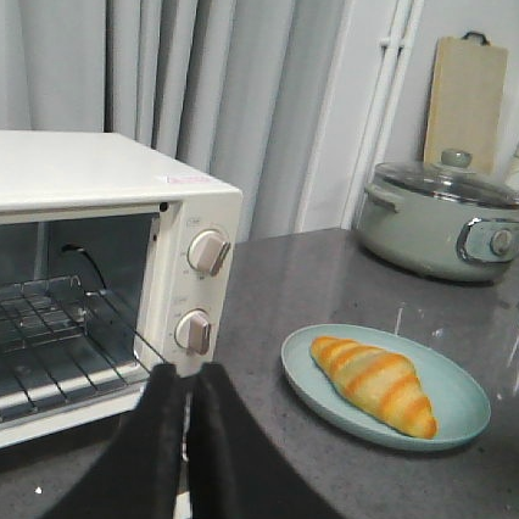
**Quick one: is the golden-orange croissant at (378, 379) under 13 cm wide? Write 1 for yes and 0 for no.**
1

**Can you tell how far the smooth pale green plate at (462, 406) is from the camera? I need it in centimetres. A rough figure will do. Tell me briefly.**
61 cm from the camera.

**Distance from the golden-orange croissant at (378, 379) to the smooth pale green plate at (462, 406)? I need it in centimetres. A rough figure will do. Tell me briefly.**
Roughly 11 cm in a straight line.

